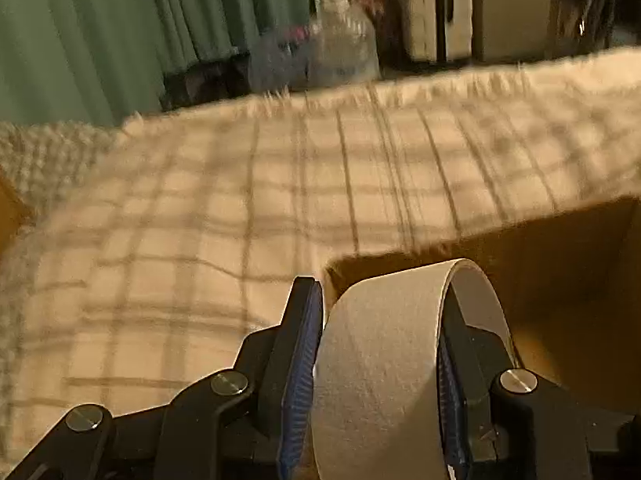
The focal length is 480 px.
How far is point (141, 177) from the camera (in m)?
0.444
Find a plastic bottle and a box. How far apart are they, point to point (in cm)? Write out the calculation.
Plastic bottle: pixel (345, 55), depth ≈ 168.3 cm
Box: pixel (581, 282), depth ≈ 32.6 cm
Gap across the image ≈ 54.2 cm
Depth gap = 168.3 - 32.6 = 135.7 cm
Total distance = √(gap across the image² + depth gap²) = √(54.2² + 135.7²) = 146.1 cm
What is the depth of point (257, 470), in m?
0.062
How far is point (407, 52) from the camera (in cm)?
203.5
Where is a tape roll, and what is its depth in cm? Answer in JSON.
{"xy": [385, 473], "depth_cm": 8.8}
